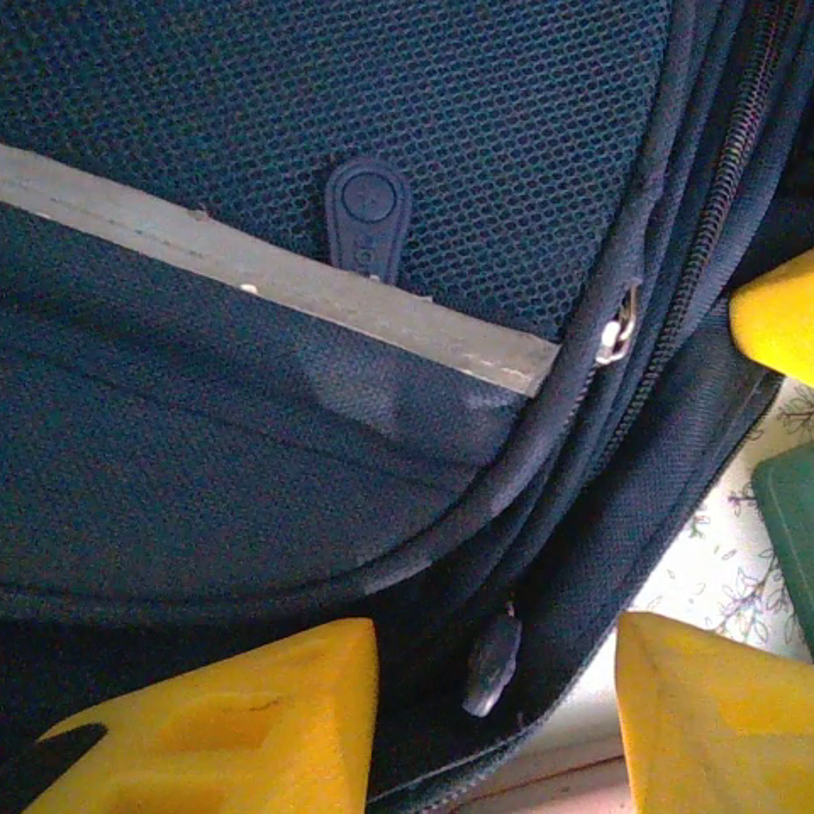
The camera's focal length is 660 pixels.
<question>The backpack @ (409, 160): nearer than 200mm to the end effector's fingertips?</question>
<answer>Yes.</answer>
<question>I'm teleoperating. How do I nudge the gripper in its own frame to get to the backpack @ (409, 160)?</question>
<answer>13mm to the left, 63mm up, 30mm forward.</answer>
